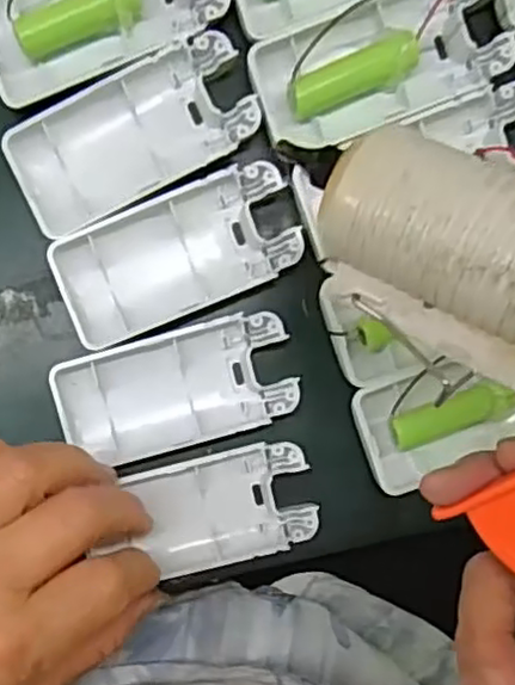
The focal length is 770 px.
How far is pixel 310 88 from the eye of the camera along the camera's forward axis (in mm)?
321

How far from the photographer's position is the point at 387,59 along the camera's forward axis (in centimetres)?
32.5

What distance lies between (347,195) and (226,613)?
203mm

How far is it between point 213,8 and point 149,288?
10.5 cm

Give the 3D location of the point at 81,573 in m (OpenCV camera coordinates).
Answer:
(-0.061, 0.080, 0.253)

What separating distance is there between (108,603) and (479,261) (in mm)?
157

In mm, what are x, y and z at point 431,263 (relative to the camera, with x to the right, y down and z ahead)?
(45, -19, 222)

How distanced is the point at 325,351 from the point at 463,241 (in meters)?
0.12

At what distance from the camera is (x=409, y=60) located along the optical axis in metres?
0.33

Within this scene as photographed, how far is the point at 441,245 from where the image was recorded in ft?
0.72

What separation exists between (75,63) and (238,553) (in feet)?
0.68

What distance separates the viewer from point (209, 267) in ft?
1.07

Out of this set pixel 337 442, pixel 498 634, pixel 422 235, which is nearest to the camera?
pixel 422 235

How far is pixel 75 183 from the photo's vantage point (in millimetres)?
323

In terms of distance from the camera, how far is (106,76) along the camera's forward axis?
317 mm

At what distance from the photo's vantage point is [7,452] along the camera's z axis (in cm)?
25.3

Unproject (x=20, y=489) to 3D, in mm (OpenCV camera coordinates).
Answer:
(-80, 50, 249)

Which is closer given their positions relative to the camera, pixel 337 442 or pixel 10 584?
pixel 10 584

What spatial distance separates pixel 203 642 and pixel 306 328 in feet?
0.48

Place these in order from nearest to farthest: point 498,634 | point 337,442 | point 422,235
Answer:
point 422,235 < point 498,634 < point 337,442

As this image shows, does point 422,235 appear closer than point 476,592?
Yes

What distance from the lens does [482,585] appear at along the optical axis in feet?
0.85
